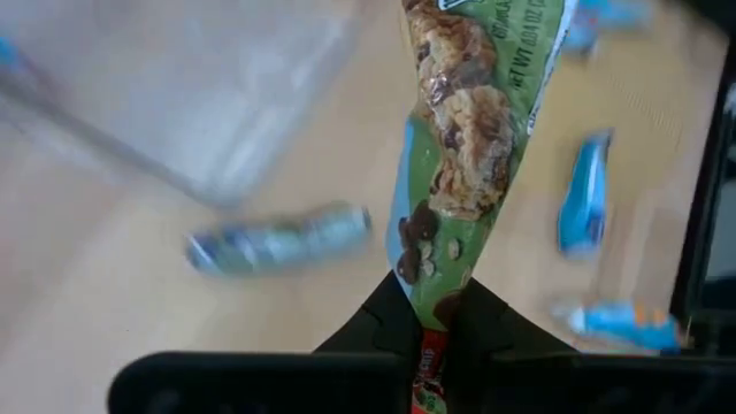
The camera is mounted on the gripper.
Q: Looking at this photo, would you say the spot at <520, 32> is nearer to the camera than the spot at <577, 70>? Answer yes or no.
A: Yes
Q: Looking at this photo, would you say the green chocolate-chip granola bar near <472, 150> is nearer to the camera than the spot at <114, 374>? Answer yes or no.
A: Yes
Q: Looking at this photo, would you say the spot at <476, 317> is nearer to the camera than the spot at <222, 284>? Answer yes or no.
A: Yes
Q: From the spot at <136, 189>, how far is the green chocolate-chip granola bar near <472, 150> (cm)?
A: About 27.3 centimetres apart.
